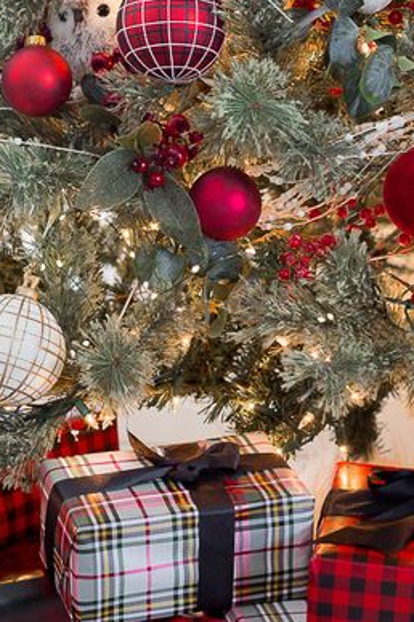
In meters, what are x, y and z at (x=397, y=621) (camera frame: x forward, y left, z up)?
(1.18, -0.16, -0.27)

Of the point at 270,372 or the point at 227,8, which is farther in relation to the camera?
the point at 270,372

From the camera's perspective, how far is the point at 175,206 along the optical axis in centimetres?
121

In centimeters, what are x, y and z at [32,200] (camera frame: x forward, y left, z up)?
(127, 17, 11)

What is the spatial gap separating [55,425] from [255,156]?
0.33 meters

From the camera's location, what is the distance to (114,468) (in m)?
1.34

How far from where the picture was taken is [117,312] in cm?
139

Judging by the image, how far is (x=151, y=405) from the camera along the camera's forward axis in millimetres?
1523

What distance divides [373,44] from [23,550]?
0.63 meters

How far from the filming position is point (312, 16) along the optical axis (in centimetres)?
119

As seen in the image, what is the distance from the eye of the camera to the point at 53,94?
1282 millimetres

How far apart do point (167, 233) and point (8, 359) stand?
7.4 inches

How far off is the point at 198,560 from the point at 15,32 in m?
0.57

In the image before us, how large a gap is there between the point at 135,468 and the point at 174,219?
0.26 metres

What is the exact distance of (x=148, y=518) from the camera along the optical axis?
4.05 feet

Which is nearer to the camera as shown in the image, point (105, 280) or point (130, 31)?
point (130, 31)

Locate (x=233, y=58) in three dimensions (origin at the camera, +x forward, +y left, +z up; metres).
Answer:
(1.25, -0.03, 0.24)

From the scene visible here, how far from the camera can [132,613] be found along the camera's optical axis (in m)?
1.23

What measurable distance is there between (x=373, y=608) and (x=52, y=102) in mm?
555

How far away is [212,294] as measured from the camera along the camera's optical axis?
136 centimetres

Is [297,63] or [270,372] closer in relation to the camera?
[297,63]
